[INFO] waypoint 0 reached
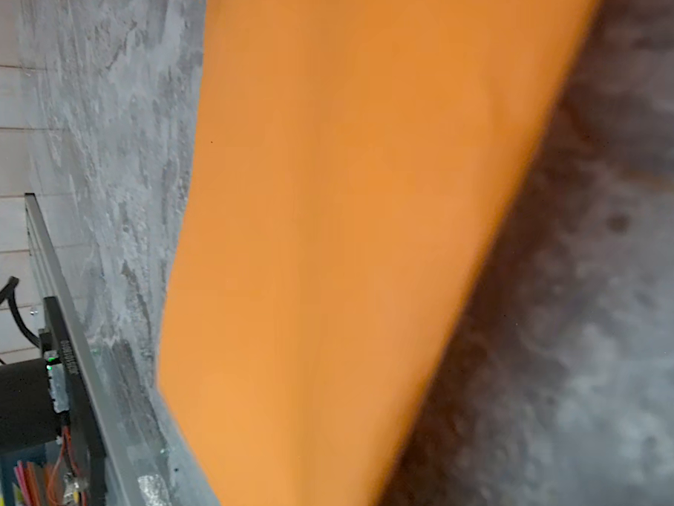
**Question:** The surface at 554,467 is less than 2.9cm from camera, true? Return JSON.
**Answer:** {"answer": false}

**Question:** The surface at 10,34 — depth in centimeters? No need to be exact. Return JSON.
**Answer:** {"answer_cm": 52}

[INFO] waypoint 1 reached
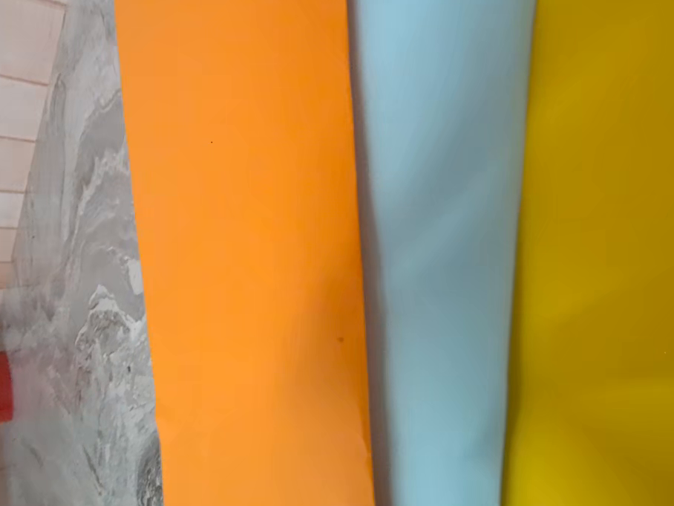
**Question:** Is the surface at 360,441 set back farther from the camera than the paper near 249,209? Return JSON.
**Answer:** {"answer": false}

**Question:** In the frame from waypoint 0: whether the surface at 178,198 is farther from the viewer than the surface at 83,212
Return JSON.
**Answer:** {"answer": false}

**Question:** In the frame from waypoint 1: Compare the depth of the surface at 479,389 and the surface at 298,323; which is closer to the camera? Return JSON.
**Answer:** {"answer": "surface at 479,389"}

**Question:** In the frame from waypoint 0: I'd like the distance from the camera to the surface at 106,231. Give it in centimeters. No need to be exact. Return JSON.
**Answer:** {"answer_cm": 23}

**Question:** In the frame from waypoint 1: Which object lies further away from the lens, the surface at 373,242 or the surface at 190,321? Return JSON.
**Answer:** {"answer": "surface at 190,321"}

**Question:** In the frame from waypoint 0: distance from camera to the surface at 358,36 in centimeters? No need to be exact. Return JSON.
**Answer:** {"answer_cm": 7}

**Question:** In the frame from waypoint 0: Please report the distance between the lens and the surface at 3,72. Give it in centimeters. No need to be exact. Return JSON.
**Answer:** {"answer_cm": 53}

